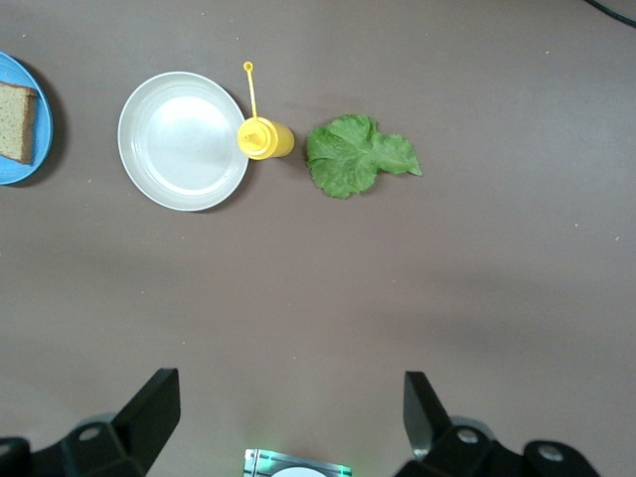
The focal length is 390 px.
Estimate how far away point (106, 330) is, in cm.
66.4
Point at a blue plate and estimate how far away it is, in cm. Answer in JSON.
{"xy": [10, 166], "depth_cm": 59.7}
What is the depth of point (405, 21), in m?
0.53
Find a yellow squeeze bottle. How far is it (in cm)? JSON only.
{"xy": [263, 138], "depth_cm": 42.7}
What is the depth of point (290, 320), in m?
0.64
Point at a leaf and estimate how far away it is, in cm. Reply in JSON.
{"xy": [348, 151], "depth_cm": 55.9}
